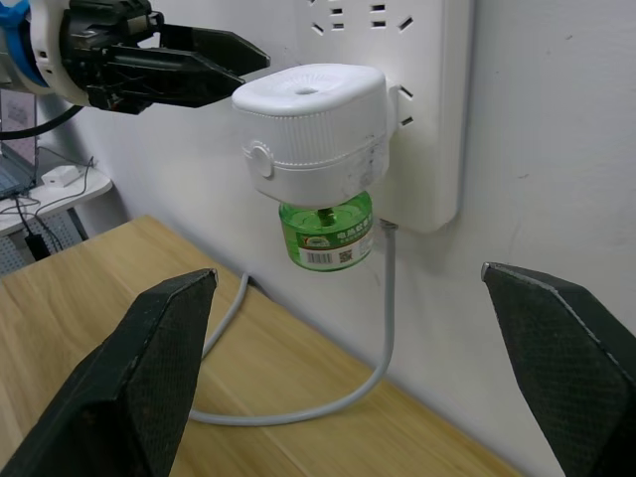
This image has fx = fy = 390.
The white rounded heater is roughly 5.8cm across.
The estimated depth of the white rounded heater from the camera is 13.5cm.
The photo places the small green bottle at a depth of 17.2cm.
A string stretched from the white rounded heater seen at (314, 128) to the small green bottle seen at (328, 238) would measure 5.4cm.
